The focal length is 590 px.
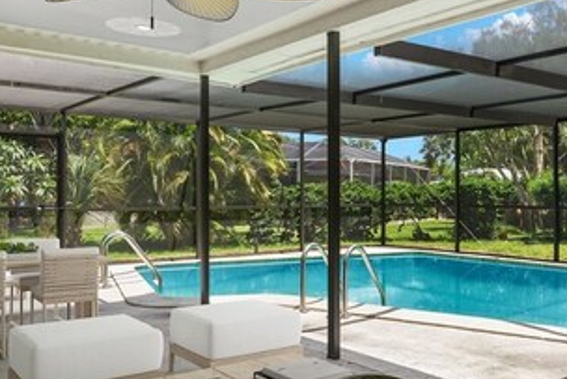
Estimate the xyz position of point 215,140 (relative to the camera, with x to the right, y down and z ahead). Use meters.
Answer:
(-1.47, -1.11, 13.92)

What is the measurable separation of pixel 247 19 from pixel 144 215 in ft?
24.8

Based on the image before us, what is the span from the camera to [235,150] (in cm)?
1442

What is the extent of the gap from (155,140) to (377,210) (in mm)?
5390

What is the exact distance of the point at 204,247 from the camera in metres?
6.86

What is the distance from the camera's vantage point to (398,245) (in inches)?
561

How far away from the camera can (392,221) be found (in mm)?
14658

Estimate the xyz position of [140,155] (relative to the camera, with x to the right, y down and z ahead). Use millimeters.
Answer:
(-2984, -724, 13419)

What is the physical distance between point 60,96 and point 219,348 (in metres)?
6.30

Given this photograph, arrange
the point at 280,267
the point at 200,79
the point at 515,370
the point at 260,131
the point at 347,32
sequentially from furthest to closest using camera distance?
the point at 260,131, the point at 280,267, the point at 200,79, the point at 347,32, the point at 515,370

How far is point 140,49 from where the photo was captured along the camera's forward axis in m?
6.49

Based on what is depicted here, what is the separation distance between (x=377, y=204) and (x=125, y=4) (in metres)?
10.6

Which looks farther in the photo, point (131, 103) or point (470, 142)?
point (470, 142)

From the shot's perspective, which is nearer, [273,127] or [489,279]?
[489,279]

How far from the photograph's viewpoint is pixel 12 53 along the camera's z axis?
5986mm

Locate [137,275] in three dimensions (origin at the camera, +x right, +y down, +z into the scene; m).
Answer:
(-2.26, 1.38, 9.91)

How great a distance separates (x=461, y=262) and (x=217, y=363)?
8.56m

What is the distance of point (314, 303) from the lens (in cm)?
704

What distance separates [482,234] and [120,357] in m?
11.0

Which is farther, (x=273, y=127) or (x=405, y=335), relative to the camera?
(x=273, y=127)

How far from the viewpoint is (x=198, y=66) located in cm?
687

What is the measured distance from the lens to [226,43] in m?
6.02

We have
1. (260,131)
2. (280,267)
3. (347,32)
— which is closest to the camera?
(347,32)
